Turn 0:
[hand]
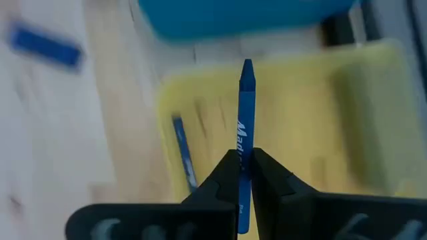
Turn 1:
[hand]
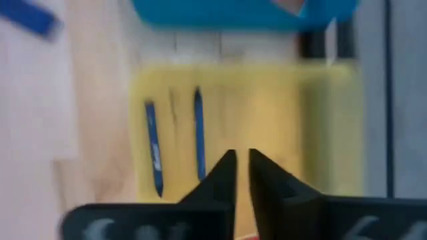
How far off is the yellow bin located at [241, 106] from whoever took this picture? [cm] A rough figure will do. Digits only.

22

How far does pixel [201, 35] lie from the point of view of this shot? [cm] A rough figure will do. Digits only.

21

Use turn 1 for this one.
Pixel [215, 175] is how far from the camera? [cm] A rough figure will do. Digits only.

7

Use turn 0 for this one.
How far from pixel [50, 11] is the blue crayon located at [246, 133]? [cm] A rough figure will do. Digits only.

19

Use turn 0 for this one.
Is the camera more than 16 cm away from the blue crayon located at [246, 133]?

No

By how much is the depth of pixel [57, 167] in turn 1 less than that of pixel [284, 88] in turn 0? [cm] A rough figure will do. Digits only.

4

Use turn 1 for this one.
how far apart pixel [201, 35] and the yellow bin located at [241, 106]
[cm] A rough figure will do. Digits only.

8

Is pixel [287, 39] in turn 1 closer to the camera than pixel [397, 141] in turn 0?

No

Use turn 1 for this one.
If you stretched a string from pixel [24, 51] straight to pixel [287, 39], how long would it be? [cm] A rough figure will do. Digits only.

24

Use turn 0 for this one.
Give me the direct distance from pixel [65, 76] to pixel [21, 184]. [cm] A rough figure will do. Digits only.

9

